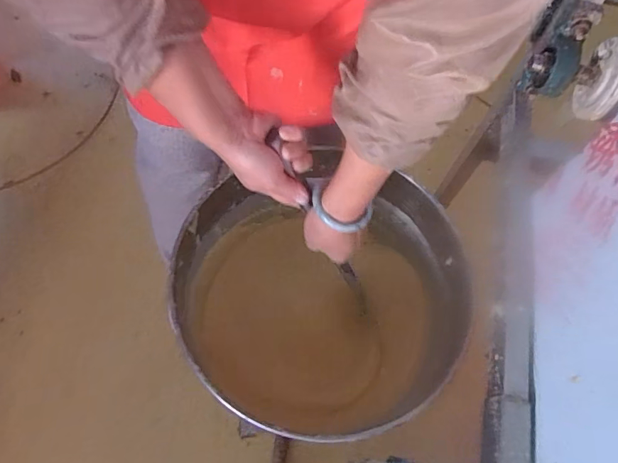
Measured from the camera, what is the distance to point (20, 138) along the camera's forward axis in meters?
1.116

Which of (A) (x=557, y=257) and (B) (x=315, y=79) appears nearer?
(A) (x=557, y=257)

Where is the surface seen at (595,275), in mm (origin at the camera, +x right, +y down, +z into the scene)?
(242, 37, 378)

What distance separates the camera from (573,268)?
408 millimetres

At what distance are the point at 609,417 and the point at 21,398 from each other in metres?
1.032

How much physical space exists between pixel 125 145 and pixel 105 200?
0.158 metres

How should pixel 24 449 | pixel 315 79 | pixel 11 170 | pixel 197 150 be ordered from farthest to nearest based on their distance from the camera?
pixel 11 170 > pixel 24 449 > pixel 197 150 > pixel 315 79

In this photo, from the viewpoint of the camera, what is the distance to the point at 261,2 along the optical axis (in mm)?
469

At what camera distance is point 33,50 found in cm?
122.3

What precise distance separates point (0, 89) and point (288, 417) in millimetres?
1123

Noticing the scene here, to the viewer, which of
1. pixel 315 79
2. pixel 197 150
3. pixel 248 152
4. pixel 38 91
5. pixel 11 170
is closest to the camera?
pixel 248 152

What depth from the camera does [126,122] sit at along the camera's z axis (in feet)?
3.869

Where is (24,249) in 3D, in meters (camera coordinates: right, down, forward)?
(-0.649, 0.041, 1.022)

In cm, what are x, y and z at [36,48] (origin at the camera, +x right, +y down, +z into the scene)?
(-74.6, -50.1, 122.5)

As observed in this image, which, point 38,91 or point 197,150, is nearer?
point 197,150

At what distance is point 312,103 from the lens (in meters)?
0.596

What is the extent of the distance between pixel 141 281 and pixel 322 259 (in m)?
0.523

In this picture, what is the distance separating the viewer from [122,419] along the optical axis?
935 millimetres

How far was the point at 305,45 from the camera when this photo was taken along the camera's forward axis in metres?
0.549

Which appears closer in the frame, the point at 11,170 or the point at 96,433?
the point at 96,433

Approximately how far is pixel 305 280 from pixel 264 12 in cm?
41.8

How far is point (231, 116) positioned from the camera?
1.350ft

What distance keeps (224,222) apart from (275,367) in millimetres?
246
